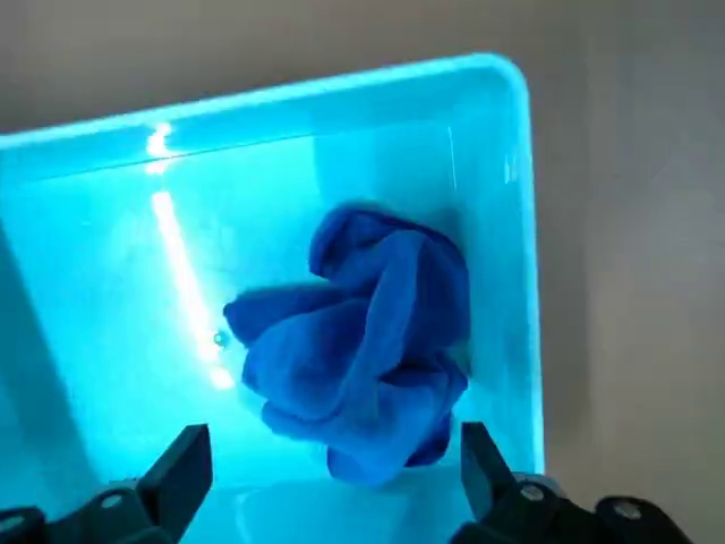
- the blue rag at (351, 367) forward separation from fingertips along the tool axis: 0.057 m.
